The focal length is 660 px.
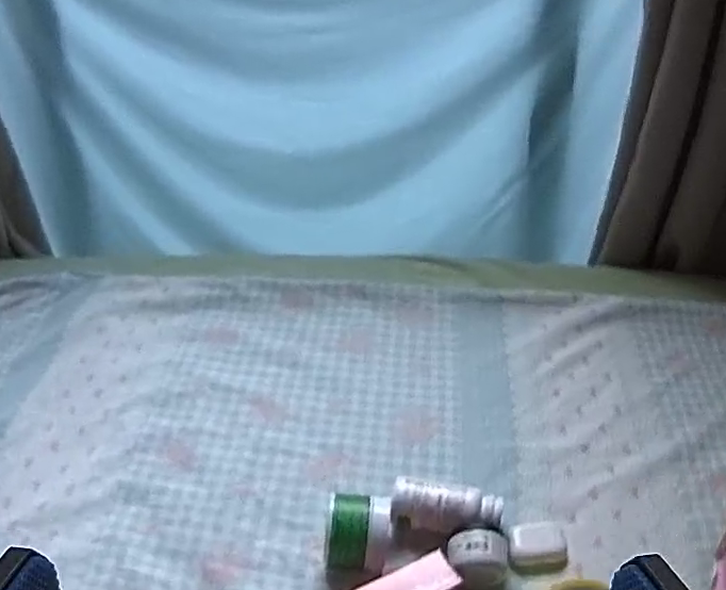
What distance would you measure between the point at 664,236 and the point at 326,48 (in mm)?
634

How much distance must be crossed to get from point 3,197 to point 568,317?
39.53 inches

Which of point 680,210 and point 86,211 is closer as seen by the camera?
point 680,210

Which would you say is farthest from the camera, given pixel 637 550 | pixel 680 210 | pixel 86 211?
pixel 86 211

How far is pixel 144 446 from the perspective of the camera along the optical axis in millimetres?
693

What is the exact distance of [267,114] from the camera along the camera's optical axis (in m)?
1.130

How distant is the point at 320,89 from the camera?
1.101 meters

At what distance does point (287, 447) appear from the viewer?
0.693 meters

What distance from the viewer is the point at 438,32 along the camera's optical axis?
3.394 ft

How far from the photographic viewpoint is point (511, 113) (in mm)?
1099

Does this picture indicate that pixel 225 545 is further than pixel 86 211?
No

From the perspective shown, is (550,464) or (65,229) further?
(65,229)

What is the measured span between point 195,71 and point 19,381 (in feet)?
2.020

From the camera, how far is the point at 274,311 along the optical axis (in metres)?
0.890

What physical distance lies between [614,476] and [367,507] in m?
0.283

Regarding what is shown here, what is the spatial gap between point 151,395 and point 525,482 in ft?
1.459

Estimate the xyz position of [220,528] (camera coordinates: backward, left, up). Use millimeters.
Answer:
(-605, 139, -226)

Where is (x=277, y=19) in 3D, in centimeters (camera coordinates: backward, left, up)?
(-104.1, 13.9, 46.8)

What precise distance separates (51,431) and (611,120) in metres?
1.012

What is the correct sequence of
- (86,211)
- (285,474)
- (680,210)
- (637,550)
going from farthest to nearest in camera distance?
(86,211), (680,210), (285,474), (637,550)

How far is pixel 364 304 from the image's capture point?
0.900 metres

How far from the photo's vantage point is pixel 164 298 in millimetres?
916

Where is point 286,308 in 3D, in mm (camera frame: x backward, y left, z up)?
(-894, 103, -17)
